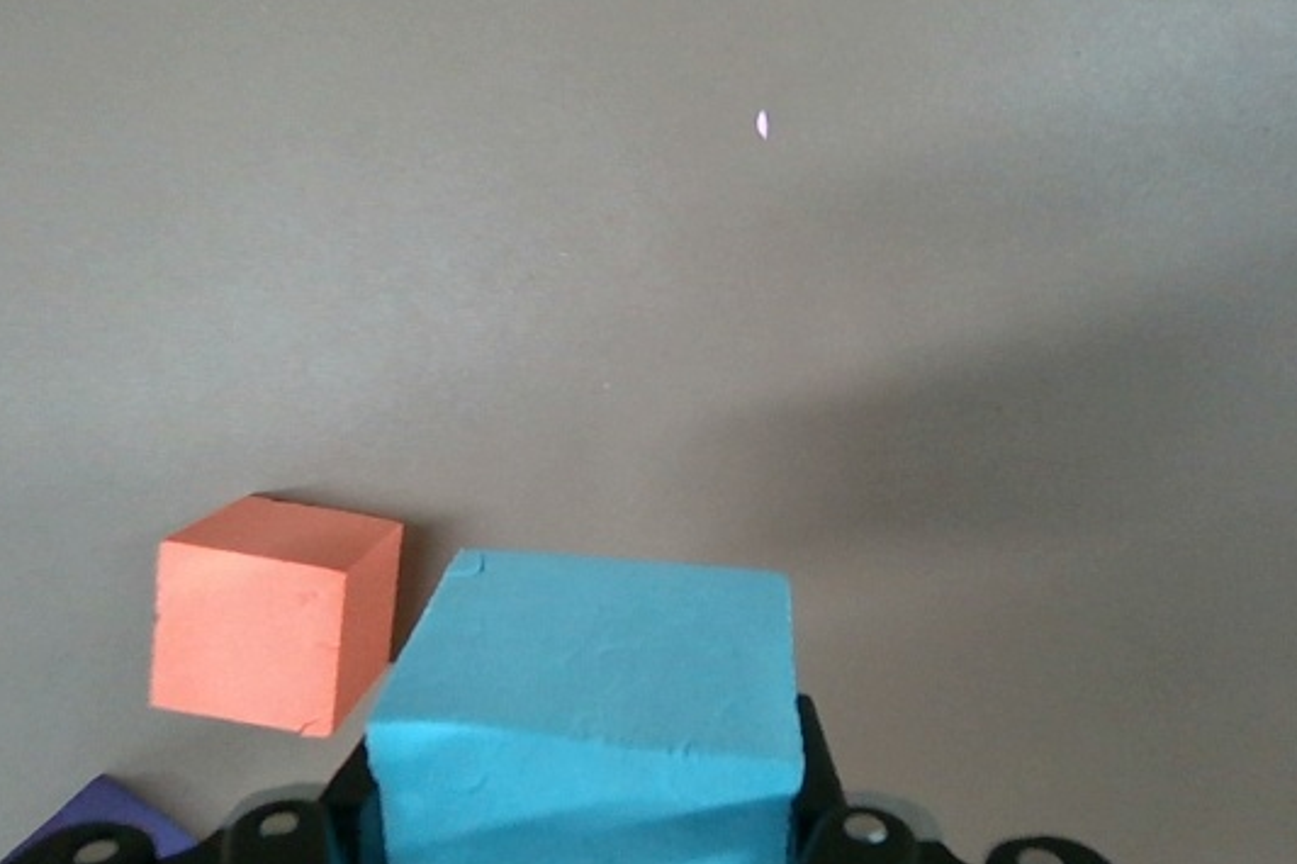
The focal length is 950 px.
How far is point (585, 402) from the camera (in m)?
0.351
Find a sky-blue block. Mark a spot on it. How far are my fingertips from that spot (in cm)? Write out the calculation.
Where the fingertips would meet: at (600, 768), depth ≈ 16.4 cm
Sky-blue block: at (585, 743), depth ≈ 12.7 cm
Ahead = object depth - fingertip depth = 12.7 - 16.4 = -3.7 cm
Right of the fingertips ≈ 0.0 cm
Down from the fingertips ≈ -1.7 cm
Straight-line distance = √(ahead² + right² + down²) = √((-3.7)² + 0.0² + (-1.7)²) = 4.1 cm
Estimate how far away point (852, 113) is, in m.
0.330
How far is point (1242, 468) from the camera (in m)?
0.345
